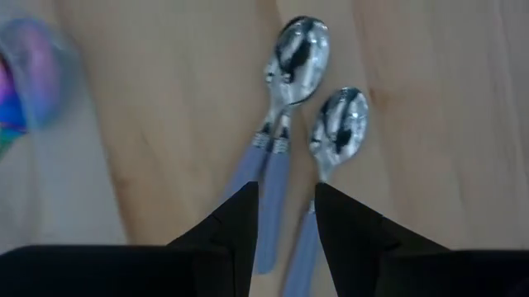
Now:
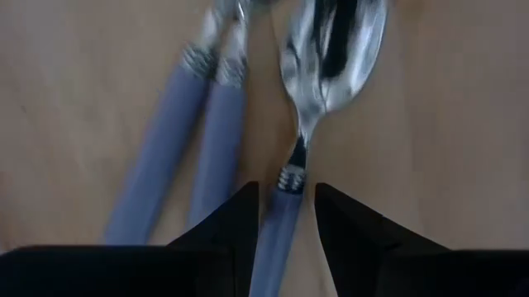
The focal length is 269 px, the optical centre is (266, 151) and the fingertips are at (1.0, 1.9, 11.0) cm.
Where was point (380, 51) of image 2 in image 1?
[368, 131]
